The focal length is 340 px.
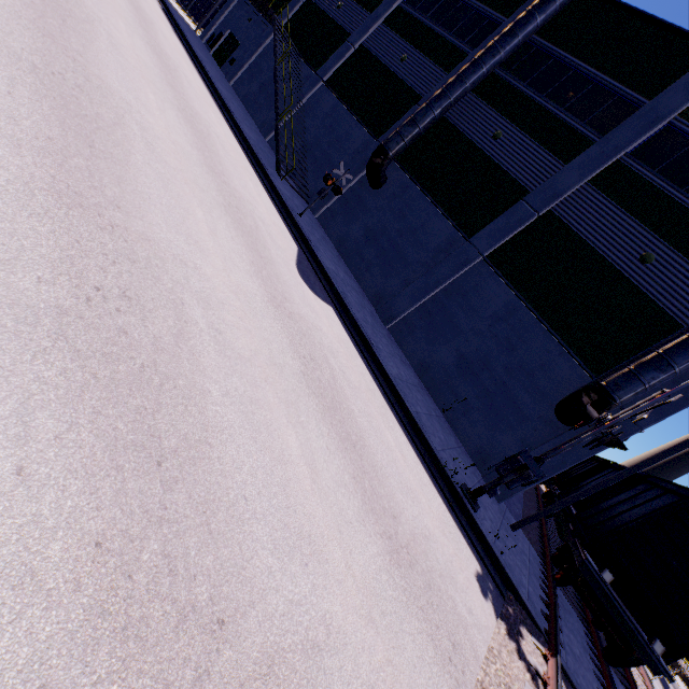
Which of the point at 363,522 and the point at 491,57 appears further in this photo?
the point at 491,57

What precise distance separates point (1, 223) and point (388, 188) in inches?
650

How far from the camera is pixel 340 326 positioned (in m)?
10.4

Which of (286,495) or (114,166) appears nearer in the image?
(286,495)

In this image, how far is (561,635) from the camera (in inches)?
330

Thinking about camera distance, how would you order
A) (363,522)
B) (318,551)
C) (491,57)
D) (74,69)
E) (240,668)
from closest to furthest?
(240,668) → (318,551) → (363,522) → (74,69) → (491,57)

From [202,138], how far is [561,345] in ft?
45.3

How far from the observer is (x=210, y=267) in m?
5.86

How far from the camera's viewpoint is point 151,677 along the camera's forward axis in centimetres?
204

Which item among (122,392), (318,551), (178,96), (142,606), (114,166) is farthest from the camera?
(178,96)

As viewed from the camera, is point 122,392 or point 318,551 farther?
point 318,551

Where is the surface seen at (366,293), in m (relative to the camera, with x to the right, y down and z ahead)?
(1.06, -2.45, 16.50)

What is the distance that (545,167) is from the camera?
13.9 m

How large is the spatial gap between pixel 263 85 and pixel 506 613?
30.5m

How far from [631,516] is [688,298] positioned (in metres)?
7.09

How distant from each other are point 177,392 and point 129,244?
2228mm

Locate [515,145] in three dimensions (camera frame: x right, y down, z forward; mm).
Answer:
(7263, -8455, 14664)

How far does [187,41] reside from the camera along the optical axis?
2127 cm

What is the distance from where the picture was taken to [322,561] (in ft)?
12.3

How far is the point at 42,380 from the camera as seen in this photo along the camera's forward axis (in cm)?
256

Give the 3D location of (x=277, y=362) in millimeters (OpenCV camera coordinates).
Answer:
(-1118, 295, 5723)

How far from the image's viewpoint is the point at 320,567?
12.1ft

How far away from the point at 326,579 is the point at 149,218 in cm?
544
